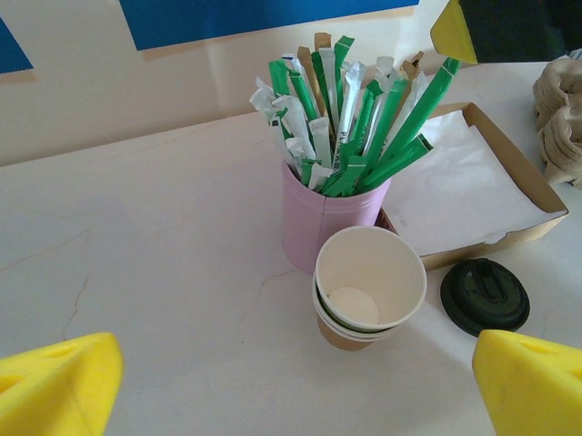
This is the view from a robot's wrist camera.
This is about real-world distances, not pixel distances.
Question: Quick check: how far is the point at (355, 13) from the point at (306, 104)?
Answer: approx. 311 millimetres

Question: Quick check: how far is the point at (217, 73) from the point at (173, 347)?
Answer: approx. 380 millimetres

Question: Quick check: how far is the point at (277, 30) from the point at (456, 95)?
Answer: approx. 331 millimetres

